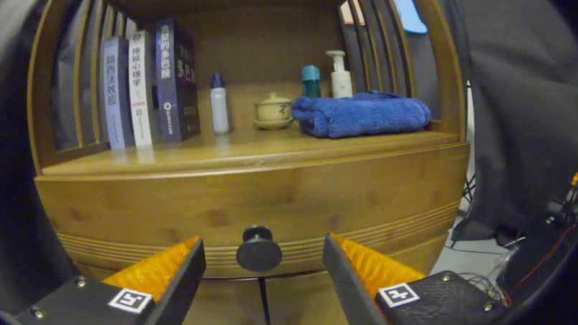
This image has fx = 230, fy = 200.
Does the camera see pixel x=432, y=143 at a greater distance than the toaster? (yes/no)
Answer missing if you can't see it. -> missing
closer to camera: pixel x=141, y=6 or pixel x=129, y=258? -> Pixel x=129, y=258 is closer.
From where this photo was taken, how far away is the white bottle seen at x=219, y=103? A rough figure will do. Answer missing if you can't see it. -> The depth is 0.42m.
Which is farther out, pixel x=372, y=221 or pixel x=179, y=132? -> I'd go with pixel x=179, y=132.
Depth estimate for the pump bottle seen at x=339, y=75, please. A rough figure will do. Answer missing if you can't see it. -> About 0.46m.
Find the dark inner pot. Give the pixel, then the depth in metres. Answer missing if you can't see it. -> missing
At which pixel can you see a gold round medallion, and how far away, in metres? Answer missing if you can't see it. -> missing
